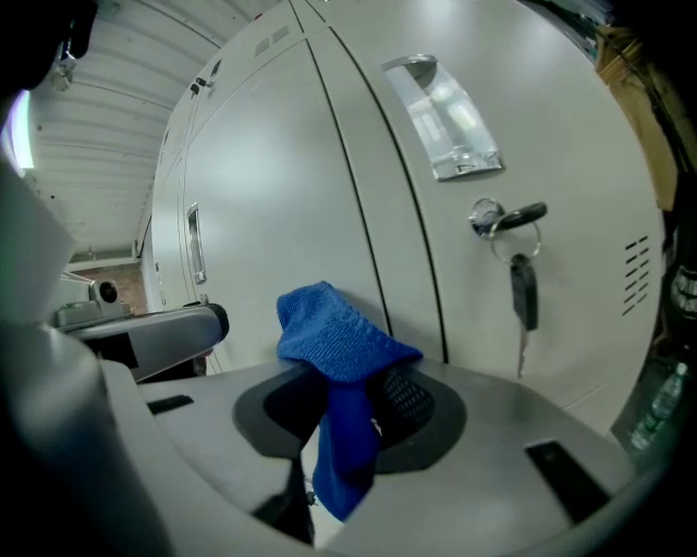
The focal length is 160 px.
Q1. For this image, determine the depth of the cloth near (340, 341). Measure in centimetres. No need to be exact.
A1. Roughly 8cm from the viewpoint.

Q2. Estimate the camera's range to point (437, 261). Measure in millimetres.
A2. The depth is 84mm.

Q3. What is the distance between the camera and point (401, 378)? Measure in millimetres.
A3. I'd say 68mm.

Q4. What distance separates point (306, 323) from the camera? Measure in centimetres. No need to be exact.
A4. 9cm or so.

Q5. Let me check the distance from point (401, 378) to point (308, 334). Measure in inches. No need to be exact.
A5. approx 2in

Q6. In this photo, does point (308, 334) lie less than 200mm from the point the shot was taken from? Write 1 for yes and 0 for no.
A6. 1

